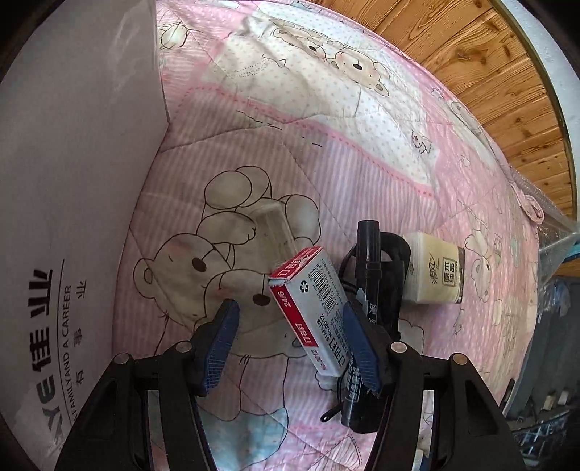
Locate the marker and estimate the distance from the camera (centimeters). If it isn't there, say "unknown".
Answer: [365, 290], 11.7 centimetres
Point to a quilt, then give the depth in centimeters. If it isn't there, say "unknown".
Answer: [363, 162], 16.4 centimetres
